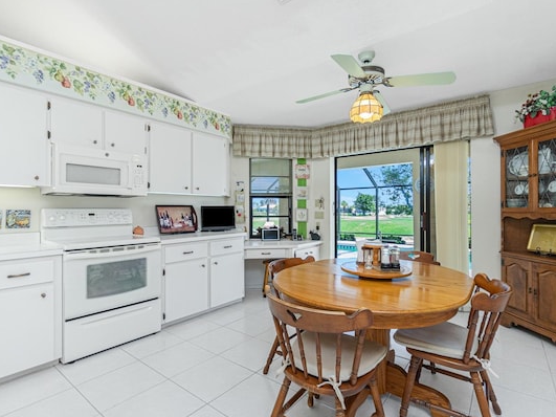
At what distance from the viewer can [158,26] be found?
2.26m

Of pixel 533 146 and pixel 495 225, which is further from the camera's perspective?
pixel 495 225

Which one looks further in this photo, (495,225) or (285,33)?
(495,225)

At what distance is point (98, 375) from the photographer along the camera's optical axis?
219 centimetres

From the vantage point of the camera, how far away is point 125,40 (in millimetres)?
2502

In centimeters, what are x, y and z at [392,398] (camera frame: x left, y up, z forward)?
(-74, -123, 183)

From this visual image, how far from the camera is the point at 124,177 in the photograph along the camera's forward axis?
2.91 m

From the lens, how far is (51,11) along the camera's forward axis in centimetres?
230

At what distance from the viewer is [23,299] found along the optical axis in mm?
2162

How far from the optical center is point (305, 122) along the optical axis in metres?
4.30

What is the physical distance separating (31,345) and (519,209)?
14.1 feet

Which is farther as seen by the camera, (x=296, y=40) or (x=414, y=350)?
(x=296, y=40)

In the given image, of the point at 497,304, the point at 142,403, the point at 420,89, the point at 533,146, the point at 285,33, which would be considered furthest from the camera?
the point at 420,89

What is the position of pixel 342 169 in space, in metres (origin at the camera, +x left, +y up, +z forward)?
(-1.05, 0.63, 4.61)

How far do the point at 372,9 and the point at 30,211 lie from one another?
3.19 m

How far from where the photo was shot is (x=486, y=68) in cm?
261

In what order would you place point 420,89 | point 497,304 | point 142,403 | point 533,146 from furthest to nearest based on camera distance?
point 420,89 > point 533,146 > point 142,403 > point 497,304

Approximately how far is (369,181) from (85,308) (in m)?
3.78

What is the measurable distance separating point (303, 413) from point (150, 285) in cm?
187

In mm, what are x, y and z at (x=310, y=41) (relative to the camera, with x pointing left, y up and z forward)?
(-260, 1305, 2279)

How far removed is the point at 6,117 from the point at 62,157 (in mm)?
424

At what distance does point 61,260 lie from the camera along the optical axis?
235 cm

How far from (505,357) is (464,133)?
2.29 metres
